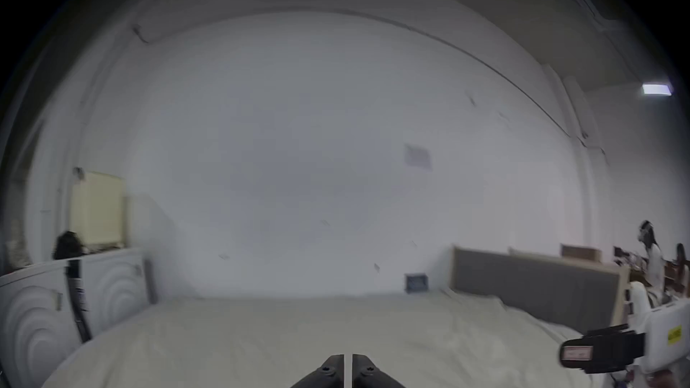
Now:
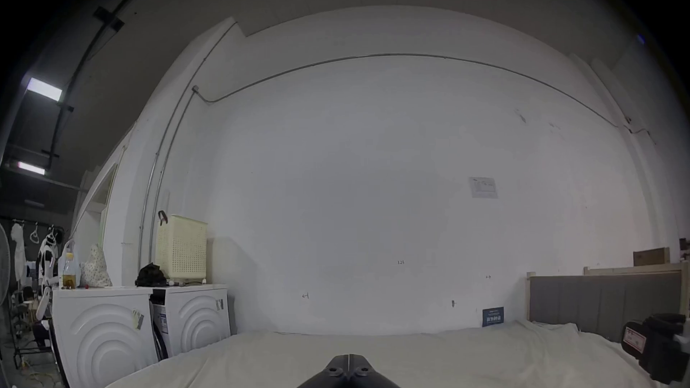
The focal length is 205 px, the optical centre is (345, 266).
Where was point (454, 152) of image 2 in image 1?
[395, 120]
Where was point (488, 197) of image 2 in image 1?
[422, 168]
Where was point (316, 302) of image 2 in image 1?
[236, 263]
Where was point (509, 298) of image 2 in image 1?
[433, 266]
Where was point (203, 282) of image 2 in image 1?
[118, 246]
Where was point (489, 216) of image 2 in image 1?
[420, 186]
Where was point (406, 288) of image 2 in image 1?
[330, 249]
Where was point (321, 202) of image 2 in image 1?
[247, 155]
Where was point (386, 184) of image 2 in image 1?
[319, 142]
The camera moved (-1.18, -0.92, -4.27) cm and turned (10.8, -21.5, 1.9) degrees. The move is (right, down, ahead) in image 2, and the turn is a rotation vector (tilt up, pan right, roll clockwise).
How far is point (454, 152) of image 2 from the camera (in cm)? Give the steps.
Same point in image 1: (395, 120)
Lens distortion: too large to triangulate
Depth by eye ≈ 124.4 cm
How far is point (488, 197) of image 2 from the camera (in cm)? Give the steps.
Same point in image 1: (422, 168)
Lens distortion: too large to triangulate
Depth by eye ≈ 119.1 cm
